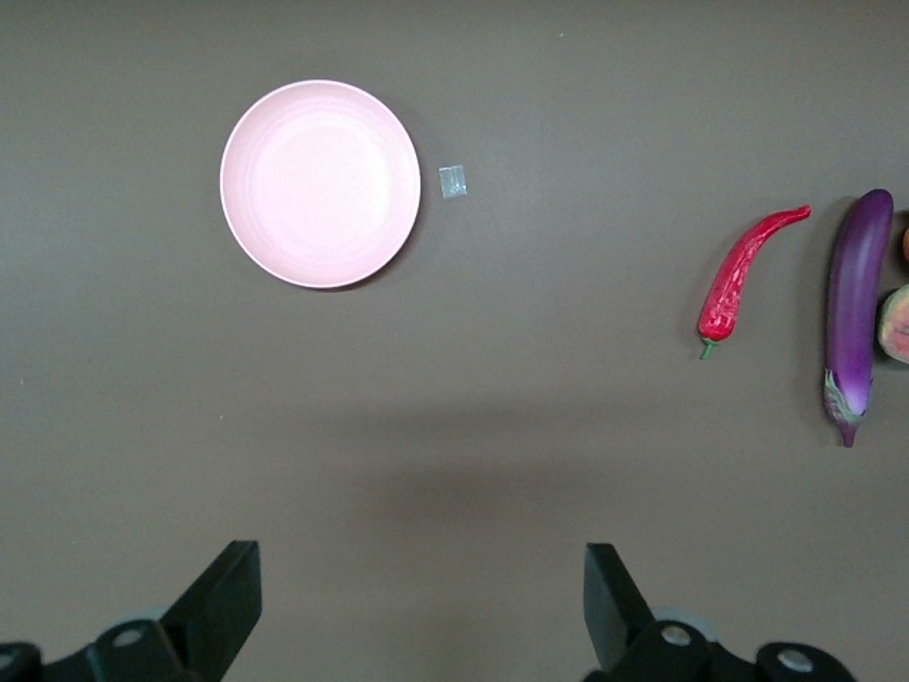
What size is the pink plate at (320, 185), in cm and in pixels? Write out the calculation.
Real span ~ 19.9 cm
Edges: (247, 110), (392, 256)
Apparent span = sqrt((392 - 247)**2 + (256 - 110)**2) = 206 px
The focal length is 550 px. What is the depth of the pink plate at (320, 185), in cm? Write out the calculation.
Distance = focal length * real span / apparent span = 550 * 19.9 / 206 = 53.1 cm
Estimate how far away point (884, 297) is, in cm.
54.3
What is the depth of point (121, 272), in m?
0.577
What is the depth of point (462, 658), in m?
0.605
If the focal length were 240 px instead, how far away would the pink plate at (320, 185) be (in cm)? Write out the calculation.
Distance = focal length * real span / apparent span = 240 * 19.9 / 206 = 23.2 cm
